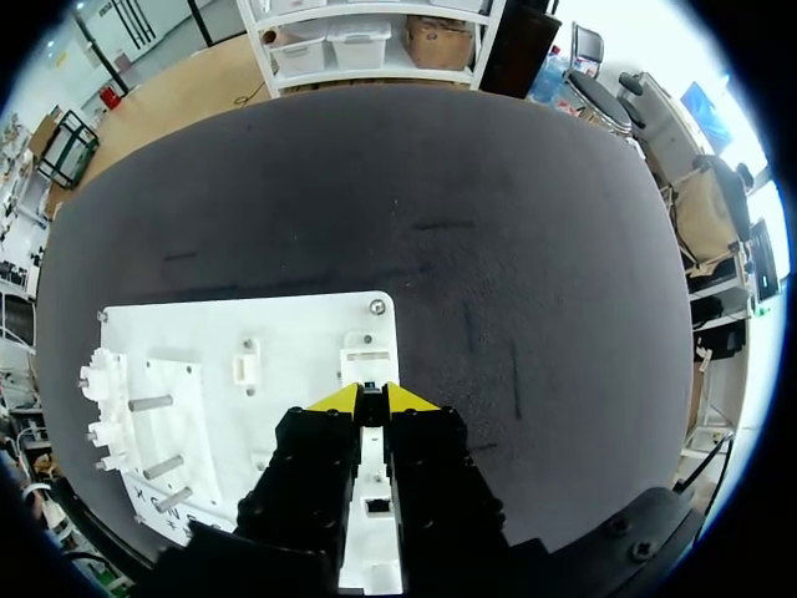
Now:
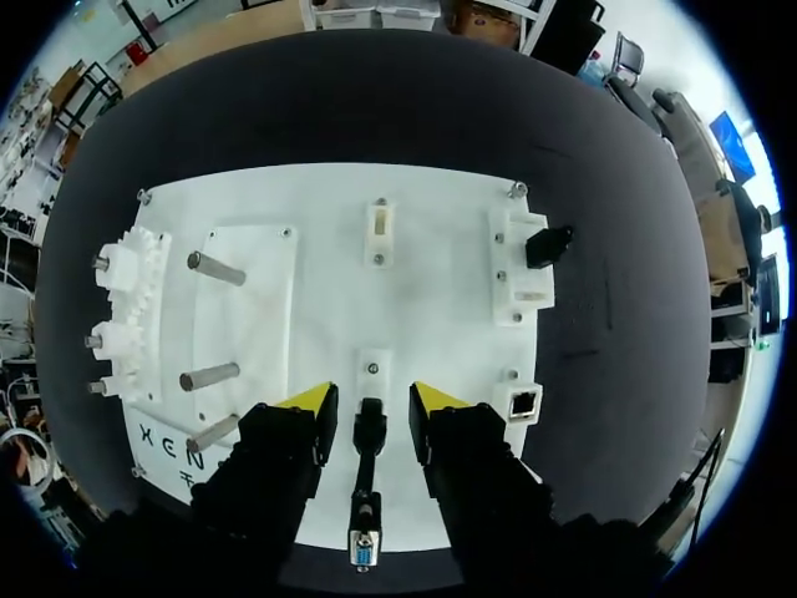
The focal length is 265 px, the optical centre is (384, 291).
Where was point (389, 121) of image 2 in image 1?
[262, 239]
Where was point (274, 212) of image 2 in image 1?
[183, 346]
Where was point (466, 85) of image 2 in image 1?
[348, 164]
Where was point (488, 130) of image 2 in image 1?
[363, 223]
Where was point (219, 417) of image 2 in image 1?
[179, 488]
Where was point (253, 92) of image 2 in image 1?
[165, 209]
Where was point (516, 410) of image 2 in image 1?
[372, 510]
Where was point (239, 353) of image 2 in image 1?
[181, 449]
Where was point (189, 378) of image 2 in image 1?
[147, 473]
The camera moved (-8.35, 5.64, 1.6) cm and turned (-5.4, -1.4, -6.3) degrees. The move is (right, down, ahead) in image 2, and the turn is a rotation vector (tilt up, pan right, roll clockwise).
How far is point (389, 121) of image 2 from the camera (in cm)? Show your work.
Match in image 1: (262, 239)
Lens distortion: too large to triangulate
Depth: about 15.9 cm
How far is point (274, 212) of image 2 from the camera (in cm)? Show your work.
Match in image 1: (183, 346)
Lens distortion: too large to triangulate
Depth: about 14.0 cm
